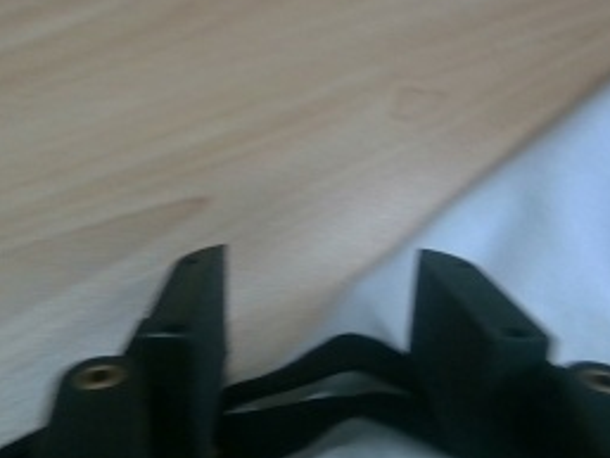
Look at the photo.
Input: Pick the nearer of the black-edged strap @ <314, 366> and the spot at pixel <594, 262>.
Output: the black-edged strap @ <314, 366>
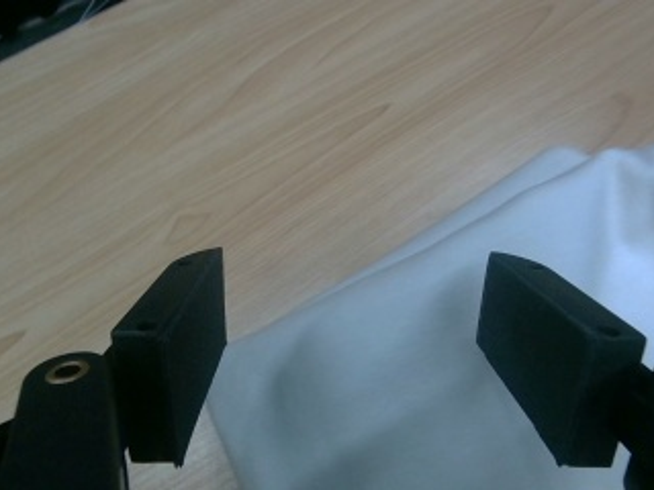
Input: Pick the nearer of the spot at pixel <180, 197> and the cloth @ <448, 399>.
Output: the cloth @ <448, 399>
